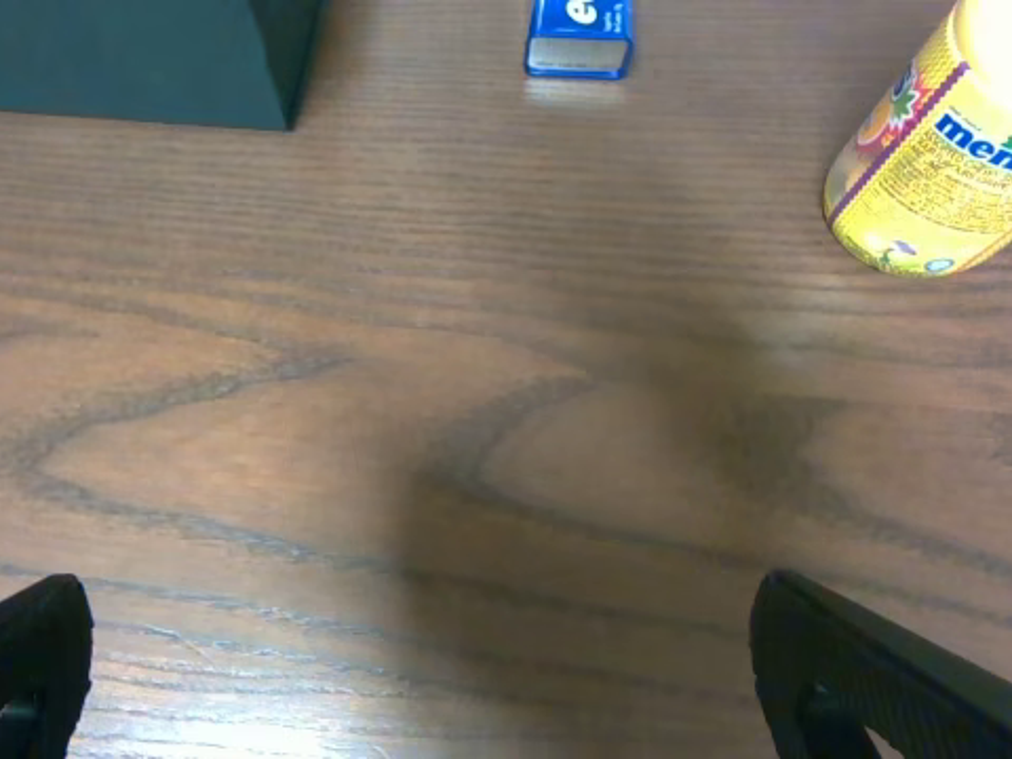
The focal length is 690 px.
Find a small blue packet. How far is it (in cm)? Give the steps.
Location: (578, 45)
Edge pixels: (528, 40), (631, 40)
Size in pixels = 631 - 528 = 103 px
True size ≈ 3.7 cm
Distance from the camera = focal length × true size / size in pixels = 690 × 3.7 / 103 = 24.8 cm
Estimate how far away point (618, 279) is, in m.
0.232
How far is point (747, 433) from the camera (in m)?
0.209
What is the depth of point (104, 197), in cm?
25.5
